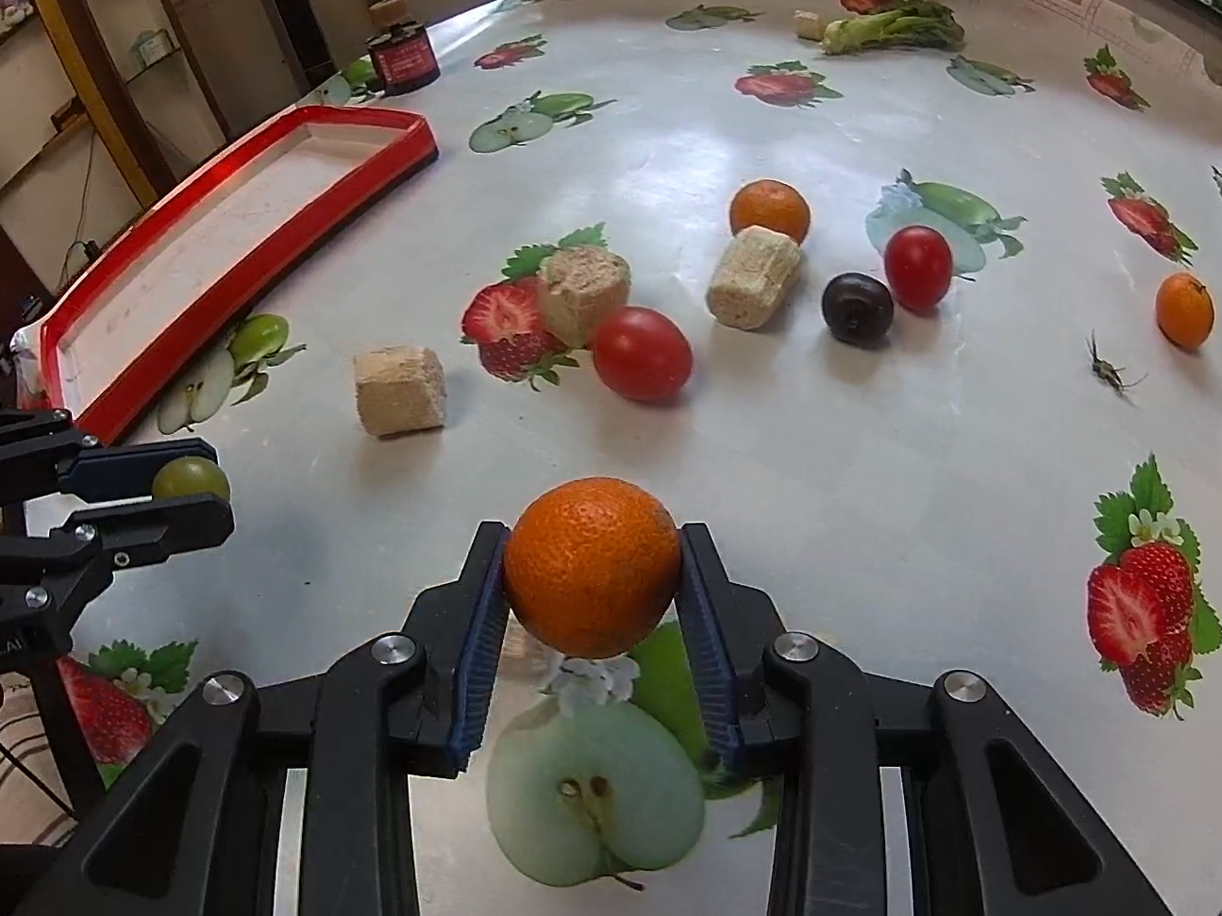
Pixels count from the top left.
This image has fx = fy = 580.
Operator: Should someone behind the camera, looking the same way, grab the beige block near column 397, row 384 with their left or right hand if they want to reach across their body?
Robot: right
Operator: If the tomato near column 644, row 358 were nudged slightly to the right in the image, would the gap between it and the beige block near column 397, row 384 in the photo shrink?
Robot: no
